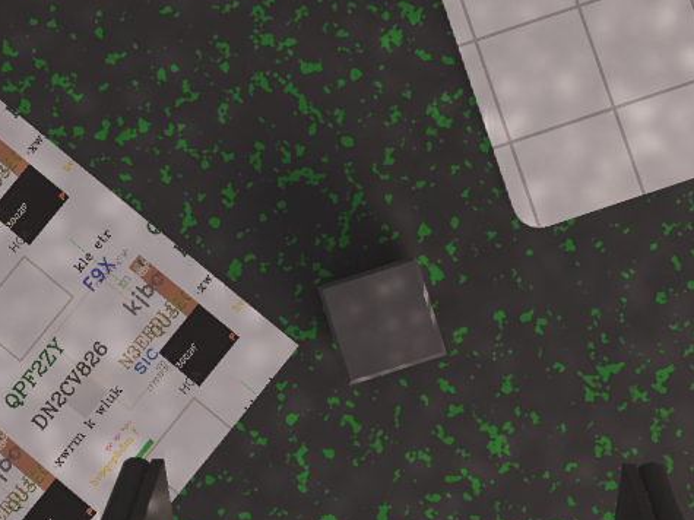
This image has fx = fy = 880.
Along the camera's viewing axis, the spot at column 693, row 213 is 0.295m out.
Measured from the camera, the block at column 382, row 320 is 0.268m away.
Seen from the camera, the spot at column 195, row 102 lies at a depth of 0.304m.
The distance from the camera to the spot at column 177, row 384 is 0.302m.
